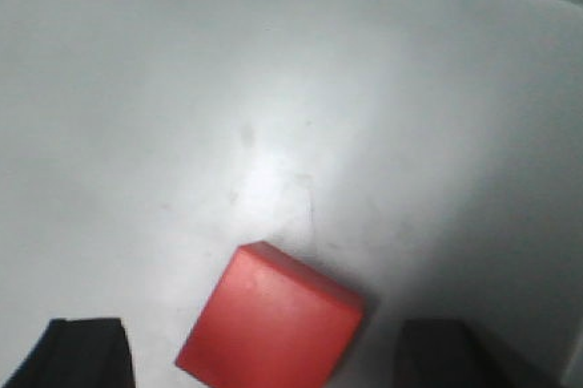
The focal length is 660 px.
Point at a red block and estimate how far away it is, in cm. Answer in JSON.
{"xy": [273, 336], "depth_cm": 16.2}
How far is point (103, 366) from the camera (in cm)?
9.7
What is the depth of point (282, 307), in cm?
16.2
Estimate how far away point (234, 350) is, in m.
0.164
